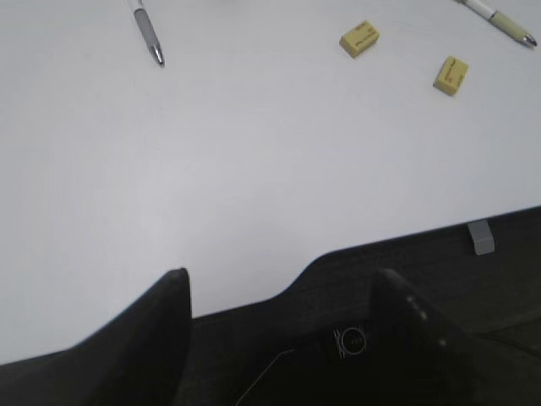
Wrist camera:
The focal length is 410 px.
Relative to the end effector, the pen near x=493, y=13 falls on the right.
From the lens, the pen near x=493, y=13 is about 0.420 meters away.
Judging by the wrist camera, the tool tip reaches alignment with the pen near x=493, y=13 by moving up.
